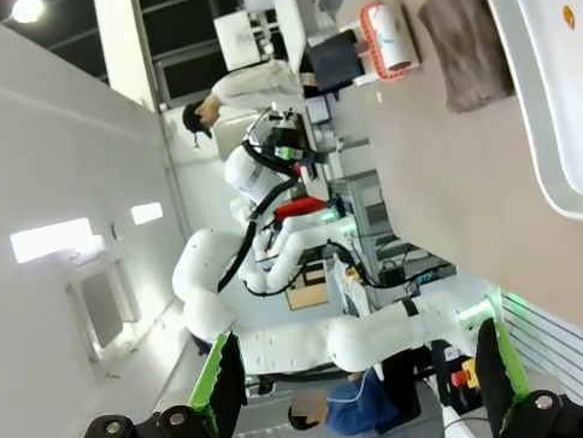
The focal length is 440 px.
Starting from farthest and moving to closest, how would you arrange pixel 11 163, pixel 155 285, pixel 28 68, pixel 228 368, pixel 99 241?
1. pixel 155 285
2. pixel 99 241
3. pixel 28 68
4. pixel 11 163
5. pixel 228 368

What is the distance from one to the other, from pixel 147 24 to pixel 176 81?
919 millimetres

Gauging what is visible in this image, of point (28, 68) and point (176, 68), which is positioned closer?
point (28, 68)

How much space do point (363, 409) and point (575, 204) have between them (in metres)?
2.588

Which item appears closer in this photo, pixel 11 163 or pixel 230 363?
pixel 230 363

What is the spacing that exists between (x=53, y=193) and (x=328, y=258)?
2.002 meters

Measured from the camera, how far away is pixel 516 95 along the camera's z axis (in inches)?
16.74

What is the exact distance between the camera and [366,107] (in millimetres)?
1053

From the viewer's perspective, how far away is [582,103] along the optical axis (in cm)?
31.9

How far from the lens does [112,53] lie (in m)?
5.186

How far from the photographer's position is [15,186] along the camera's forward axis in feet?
7.381

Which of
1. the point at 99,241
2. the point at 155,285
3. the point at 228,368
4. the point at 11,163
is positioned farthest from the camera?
the point at 155,285

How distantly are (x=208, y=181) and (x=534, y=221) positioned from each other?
537.9 centimetres

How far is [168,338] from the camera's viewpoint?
4.004 meters

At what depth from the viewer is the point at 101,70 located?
5221 millimetres

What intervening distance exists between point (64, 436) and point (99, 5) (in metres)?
5.214

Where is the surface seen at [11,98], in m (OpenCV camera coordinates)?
(-1.808, -0.777, 2.370)

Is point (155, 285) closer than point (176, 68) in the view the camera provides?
Yes

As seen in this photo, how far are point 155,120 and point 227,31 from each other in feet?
5.059

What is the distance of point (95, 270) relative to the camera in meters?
3.043

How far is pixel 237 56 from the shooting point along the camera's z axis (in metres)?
4.800

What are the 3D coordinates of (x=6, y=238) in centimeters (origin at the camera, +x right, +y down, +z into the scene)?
(-156.6, 11.5, 207.2)

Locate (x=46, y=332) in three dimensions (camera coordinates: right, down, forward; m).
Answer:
(-1.401, 0.661, 2.202)
